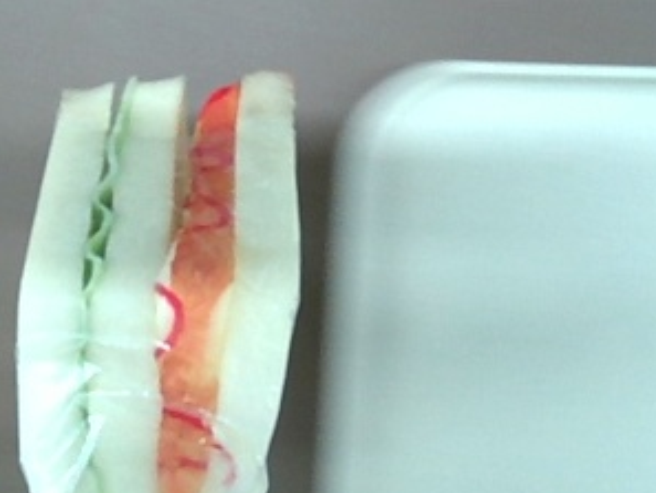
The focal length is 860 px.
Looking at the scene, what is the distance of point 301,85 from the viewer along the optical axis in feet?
0.909

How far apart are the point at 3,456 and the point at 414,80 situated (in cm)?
19.5

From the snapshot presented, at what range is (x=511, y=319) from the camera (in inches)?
11.94

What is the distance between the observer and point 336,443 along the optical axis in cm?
30.9

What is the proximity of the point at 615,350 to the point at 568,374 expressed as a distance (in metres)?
0.018

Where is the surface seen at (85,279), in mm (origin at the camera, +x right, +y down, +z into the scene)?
(-42, 6, 144)

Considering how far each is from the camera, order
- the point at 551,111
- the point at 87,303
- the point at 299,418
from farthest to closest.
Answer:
the point at 299,418, the point at 551,111, the point at 87,303

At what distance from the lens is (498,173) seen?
0.950ft

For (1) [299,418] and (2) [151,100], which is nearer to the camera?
(2) [151,100]

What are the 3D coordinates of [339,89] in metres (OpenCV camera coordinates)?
(0.003, -0.050, 0.279)

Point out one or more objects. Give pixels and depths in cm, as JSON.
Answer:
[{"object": "tray", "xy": [630, 399], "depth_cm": 31.5}, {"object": "sandwich", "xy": [155, 399], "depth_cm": 13.4}]

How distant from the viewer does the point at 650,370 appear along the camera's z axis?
31.3 cm

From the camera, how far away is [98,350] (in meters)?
0.137

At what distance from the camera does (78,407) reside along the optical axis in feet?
0.435

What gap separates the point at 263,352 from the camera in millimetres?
140

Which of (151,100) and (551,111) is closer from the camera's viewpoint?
(151,100)

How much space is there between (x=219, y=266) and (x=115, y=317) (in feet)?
0.065

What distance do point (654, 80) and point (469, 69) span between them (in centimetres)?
5.9
